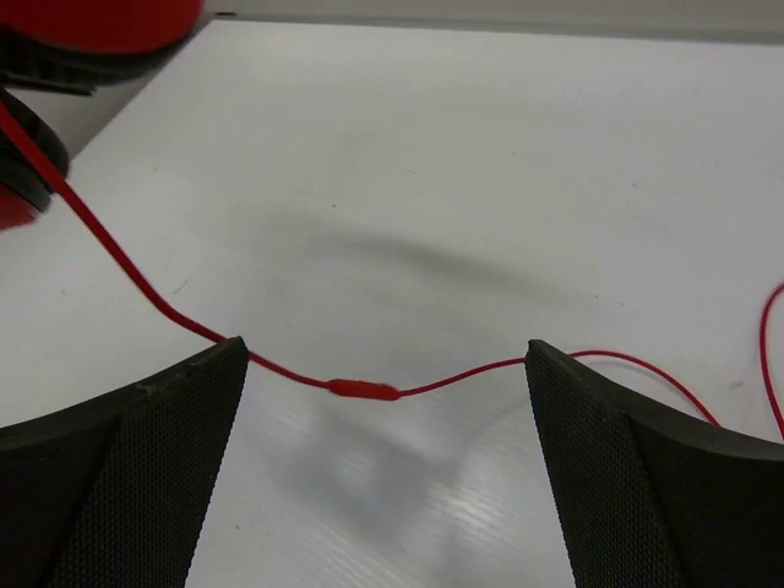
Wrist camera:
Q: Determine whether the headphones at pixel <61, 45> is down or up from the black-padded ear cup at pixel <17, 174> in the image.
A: Up.
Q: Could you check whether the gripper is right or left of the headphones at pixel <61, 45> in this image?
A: Right.
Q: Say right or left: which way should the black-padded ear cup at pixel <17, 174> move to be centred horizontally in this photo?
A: Right.
